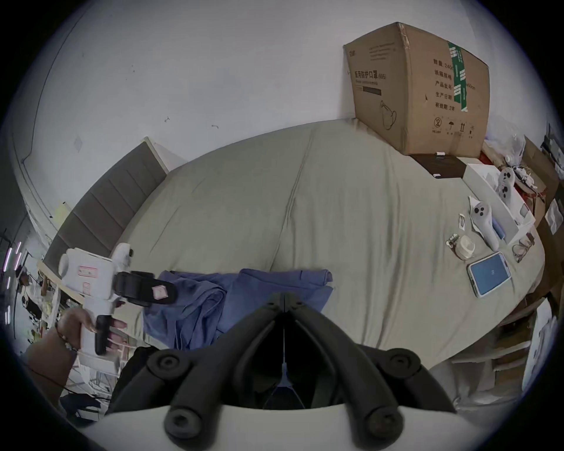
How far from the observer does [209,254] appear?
0.390m

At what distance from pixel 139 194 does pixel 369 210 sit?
4.332 feet

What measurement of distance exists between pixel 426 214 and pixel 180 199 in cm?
88.4

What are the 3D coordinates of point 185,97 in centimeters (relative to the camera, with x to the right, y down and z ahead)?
(-64.2, -85.6, 77.2)

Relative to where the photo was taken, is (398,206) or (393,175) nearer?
(398,206)

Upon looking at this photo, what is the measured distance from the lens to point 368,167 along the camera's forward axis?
461 millimetres

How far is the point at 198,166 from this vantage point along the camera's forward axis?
3.055ft

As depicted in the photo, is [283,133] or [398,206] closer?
[398,206]

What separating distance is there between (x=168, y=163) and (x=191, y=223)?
3.453 ft

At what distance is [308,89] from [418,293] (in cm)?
110.7

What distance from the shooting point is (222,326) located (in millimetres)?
237

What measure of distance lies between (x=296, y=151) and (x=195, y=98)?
831mm

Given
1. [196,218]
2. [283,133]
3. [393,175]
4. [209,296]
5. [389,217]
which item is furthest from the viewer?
[283,133]

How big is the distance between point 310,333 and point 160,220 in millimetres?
769

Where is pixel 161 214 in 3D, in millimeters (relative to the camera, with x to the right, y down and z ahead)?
(-552, -51, 636)

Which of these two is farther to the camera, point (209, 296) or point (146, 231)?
point (146, 231)

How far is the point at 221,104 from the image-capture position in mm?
849

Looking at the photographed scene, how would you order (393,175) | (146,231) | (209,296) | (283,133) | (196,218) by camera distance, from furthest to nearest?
(283,133), (146,231), (196,218), (393,175), (209,296)

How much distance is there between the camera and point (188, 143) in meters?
1.034

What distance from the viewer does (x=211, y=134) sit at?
0.999 m

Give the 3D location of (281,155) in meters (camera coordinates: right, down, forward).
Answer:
(-0.002, -0.293, 0.656)

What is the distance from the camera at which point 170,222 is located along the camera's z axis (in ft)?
1.826

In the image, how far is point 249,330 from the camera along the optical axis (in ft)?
0.219
